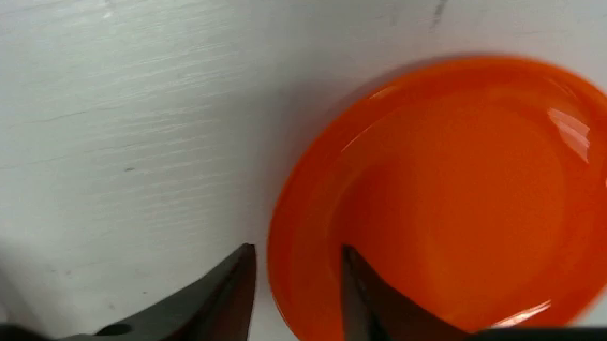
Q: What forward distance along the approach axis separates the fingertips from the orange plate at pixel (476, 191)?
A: ~31 mm.
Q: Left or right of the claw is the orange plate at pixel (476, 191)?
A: Right.
